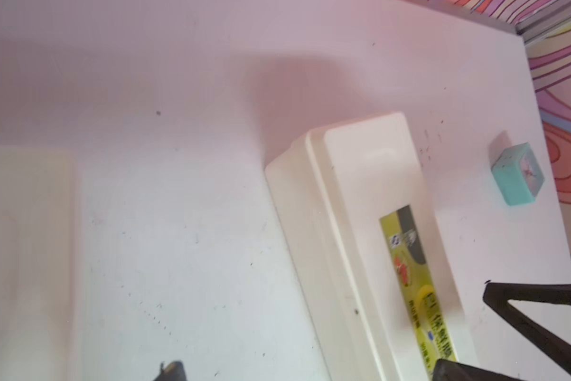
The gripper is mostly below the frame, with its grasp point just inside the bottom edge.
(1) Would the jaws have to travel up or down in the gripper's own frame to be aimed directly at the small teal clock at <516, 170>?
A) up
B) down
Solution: B
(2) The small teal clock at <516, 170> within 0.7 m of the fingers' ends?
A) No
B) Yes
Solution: B
